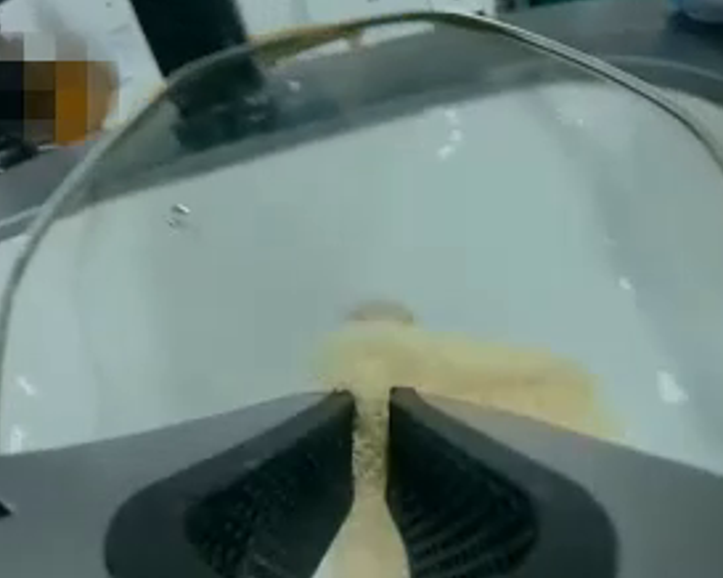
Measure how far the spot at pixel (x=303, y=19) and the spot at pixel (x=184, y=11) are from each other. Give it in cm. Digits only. 255.0
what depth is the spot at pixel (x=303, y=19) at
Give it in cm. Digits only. 213.6
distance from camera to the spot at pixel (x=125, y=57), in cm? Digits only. 190.1
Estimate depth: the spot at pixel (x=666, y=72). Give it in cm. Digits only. 12.7
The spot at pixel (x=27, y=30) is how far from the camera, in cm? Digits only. 194.0
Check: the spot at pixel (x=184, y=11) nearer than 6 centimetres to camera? Nope
